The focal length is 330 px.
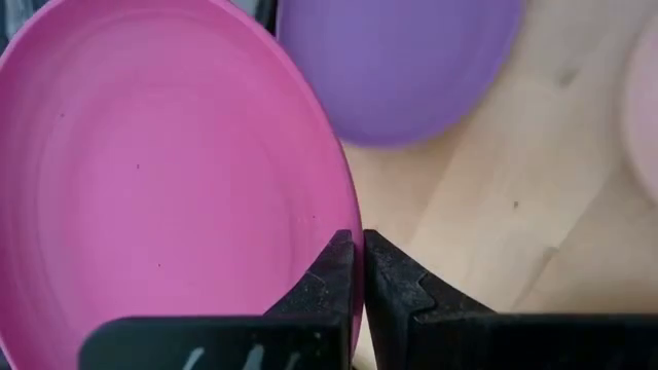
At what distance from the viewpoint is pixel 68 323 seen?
0.17m

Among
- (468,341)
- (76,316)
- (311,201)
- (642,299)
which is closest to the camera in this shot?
(468,341)

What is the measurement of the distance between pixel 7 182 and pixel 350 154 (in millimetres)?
238

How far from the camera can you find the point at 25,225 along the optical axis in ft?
0.53

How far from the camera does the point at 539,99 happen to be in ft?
0.75

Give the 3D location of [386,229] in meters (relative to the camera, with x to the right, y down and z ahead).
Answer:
(0.050, 0.038, 0.308)

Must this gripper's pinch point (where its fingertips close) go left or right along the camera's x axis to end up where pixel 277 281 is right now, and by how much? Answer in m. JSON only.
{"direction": "left", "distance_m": 0.032}

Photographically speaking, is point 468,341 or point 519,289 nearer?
point 468,341

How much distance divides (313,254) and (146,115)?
95 mm

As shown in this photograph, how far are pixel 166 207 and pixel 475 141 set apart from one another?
8.60 inches

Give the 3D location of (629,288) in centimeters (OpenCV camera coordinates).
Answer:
(19.6, 6.5, 21.7)

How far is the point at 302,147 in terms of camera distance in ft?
0.39

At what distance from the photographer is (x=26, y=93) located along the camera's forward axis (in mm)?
146

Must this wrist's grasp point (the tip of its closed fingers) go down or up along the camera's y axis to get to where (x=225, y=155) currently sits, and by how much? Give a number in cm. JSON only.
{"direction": "up", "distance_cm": 3.3}

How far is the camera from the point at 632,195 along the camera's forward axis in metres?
0.21

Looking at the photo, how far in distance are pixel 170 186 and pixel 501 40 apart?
0.731ft

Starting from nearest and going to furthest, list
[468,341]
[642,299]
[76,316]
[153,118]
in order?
[468,341]
[153,118]
[76,316]
[642,299]

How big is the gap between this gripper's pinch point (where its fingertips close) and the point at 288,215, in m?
0.04

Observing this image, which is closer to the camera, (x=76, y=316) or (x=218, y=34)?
(x=218, y=34)

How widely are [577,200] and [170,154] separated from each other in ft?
0.83

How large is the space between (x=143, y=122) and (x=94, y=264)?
77 mm

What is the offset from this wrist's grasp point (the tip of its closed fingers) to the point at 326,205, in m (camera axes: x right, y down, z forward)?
(-0.012, -0.013, 0.008)

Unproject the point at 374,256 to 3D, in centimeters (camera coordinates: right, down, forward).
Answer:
(1.1, 1.7, 8.5)

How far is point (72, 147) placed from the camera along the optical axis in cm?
15.6

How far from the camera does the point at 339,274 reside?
72 millimetres

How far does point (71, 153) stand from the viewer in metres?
0.16

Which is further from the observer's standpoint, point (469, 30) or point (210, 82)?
point (469, 30)
